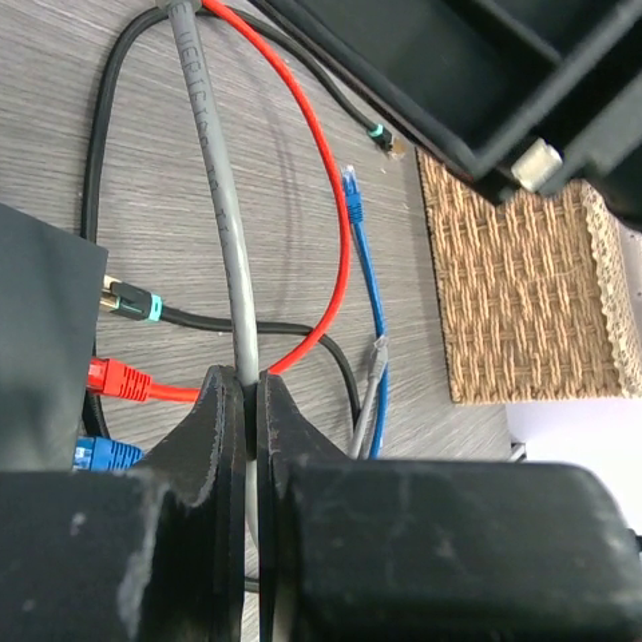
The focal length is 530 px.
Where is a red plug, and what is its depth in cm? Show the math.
Pixel: (113, 377)
Endpoints: (116, 396), (122, 363)
Apparent span = √((122 - 116)² + (396 - 363)²) = 34 px
Real span ≈ 1.3 cm
Depth = focal length · real span / apparent span = 530 · 1.3 / 34 = 20.3 cm
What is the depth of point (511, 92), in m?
0.11
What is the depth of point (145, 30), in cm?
25.6
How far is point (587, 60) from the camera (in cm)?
9.6
